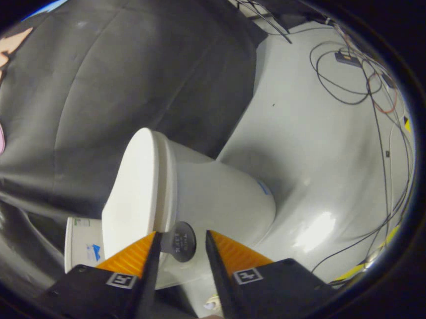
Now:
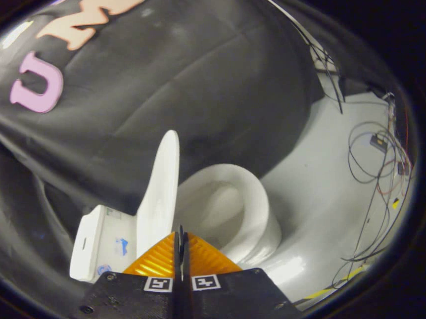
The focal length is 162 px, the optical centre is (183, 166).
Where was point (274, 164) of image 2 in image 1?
[240, 115]
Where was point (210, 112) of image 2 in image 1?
[125, 88]
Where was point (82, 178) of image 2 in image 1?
[59, 197]
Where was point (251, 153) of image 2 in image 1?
[202, 113]
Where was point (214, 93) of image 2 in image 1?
[117, 68]
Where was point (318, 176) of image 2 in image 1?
[294, 111]
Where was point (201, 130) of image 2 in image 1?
[125, 108]
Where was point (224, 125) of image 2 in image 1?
[149, 94]
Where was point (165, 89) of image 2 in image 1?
[71, 88]
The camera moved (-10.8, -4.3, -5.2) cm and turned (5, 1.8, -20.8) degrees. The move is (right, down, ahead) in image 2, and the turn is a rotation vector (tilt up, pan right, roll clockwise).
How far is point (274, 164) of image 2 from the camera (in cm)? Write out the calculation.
In image 1: (240, 115)
Lens distortion: too large to triangulate
Depth by eye ≈ 42.3 cm
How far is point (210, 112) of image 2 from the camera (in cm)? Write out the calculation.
In image 1: (125, 88)
Lens distortion: too large to triangulate
Depth by eye ≈ 31.3 cm
